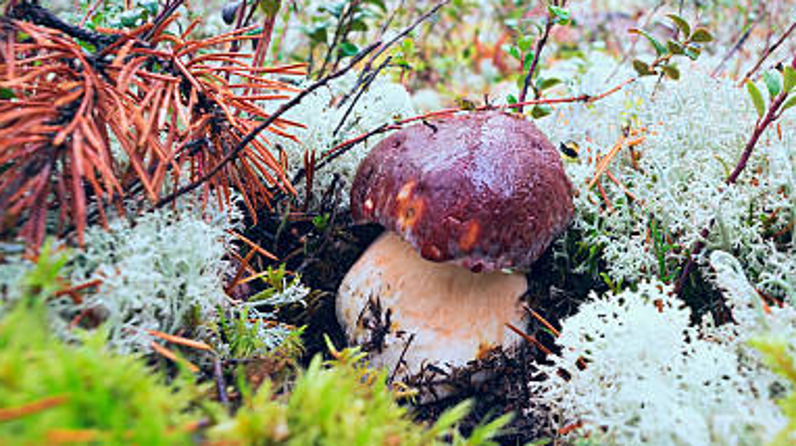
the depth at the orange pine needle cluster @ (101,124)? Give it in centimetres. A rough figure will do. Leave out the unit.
20
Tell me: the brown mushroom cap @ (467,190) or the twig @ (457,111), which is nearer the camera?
brown mushroom cap
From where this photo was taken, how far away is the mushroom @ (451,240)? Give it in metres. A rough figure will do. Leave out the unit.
0.22
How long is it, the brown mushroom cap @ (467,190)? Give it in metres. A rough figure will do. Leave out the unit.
0.07
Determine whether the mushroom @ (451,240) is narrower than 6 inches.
Yes.
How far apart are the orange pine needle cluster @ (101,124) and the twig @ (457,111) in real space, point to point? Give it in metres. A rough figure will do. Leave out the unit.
0.11
